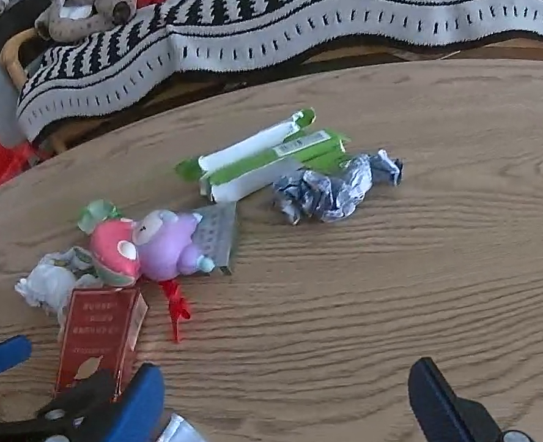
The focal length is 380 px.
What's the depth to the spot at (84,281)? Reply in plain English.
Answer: As far as I can tell, the spot at (84,281) is 26.2 centimeters from the camera.
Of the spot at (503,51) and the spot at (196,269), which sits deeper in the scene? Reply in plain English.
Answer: Of the two, the spot at (503,51) and the spot at (196,269), the farther is the spot at (503,51).
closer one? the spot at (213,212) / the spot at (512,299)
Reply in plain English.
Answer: When the spot at (213,212) and the spot at (512,299) are compared by distance to the camera, the closer is the spot at (512,299).
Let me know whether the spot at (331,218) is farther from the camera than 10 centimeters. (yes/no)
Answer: yes
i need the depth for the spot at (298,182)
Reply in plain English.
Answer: As far as I can tell, the spot at (298,182) is 24.0 centimeters from the camera.
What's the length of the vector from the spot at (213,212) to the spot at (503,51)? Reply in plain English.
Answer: The spot at (213,212) and the spot at (503,51) sit about 85.9 centimeters from each other.
